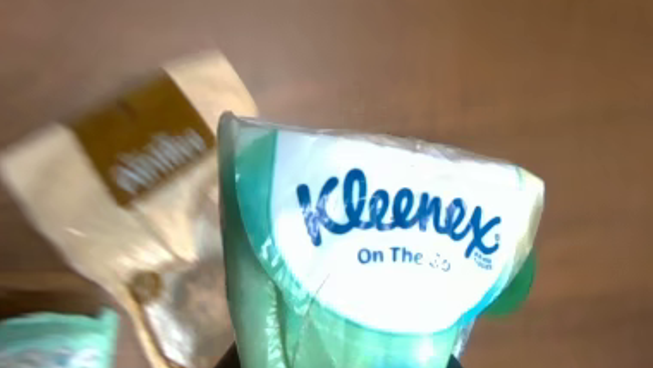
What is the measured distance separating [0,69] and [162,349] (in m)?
0.20

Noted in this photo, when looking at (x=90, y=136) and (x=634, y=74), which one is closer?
(x=90, y=136)

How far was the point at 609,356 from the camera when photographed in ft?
1.68

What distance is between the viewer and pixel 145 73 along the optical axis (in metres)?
0.36

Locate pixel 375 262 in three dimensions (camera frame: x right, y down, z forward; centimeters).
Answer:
(0.6, 1.0, 7.0)

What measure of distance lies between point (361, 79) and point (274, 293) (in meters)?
0.36

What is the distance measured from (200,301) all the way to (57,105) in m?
0.15

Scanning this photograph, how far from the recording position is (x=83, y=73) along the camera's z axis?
34.8 centimetres

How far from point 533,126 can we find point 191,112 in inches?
11.72

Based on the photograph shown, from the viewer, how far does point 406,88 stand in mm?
435

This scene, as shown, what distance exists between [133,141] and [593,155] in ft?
1.32

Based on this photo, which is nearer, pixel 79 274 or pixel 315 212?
pixel 315 212

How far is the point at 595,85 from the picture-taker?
512mm

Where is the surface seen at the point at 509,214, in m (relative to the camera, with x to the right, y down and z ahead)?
(0.024, 0.004, 0.073)

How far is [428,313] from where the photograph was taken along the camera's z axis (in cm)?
7.1

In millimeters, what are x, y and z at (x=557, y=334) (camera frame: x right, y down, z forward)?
(204, 132, 488)

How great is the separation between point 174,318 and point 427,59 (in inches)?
10.62

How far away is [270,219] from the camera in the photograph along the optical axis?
0.228ft

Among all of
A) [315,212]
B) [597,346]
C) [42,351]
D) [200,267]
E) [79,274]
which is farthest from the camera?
[597,346]

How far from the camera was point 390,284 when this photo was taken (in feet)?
0.23

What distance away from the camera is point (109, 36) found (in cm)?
35.4

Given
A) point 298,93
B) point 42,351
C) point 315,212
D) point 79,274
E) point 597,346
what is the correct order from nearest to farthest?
point 315,212
point 42,351
point 79,274
point 298,93
point 597,346

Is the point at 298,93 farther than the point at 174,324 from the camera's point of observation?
Yes
